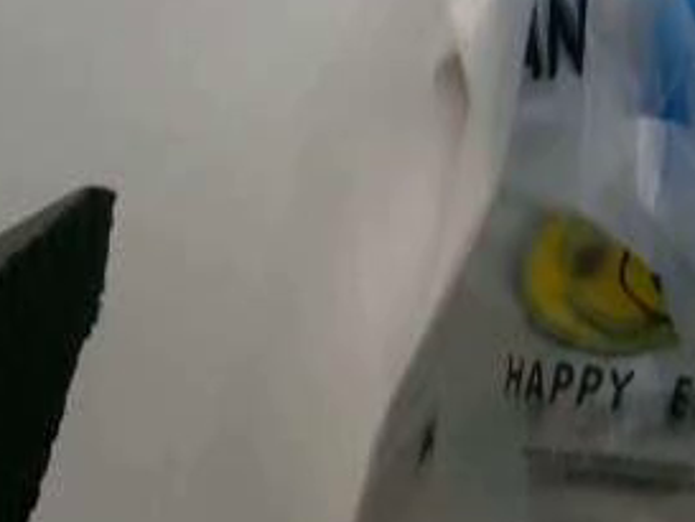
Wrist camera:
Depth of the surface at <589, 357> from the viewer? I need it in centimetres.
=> 38.4
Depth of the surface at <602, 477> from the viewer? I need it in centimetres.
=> 39.7
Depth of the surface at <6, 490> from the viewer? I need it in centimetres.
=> 9.4
